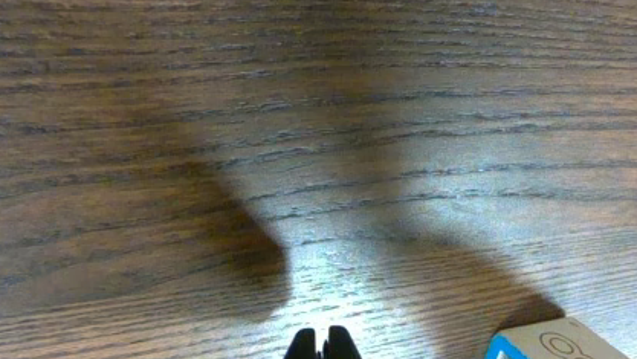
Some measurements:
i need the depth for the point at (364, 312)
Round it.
About 4 in from the camera.
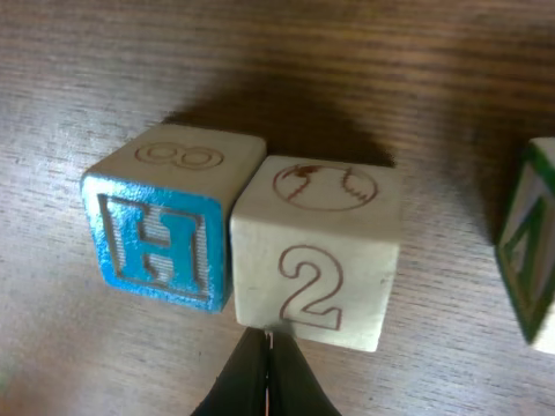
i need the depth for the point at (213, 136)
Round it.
About 4 in from the camera.
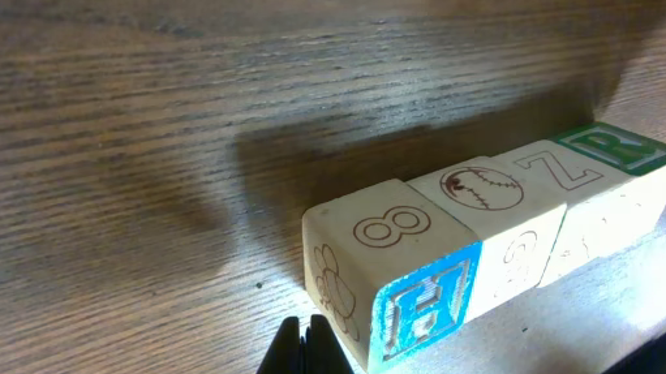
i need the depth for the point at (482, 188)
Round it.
About 4 in from the camera.
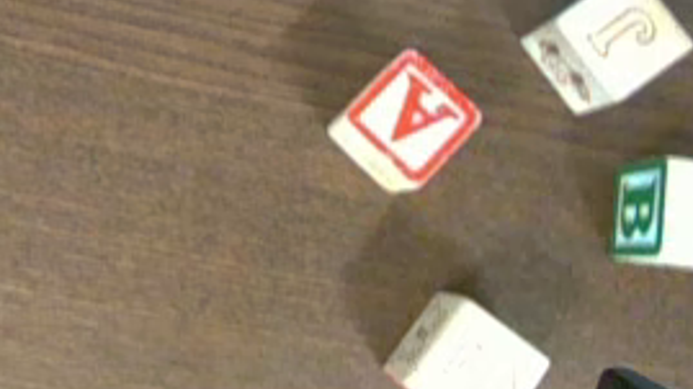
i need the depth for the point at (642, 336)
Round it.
About 11 in from the camera.
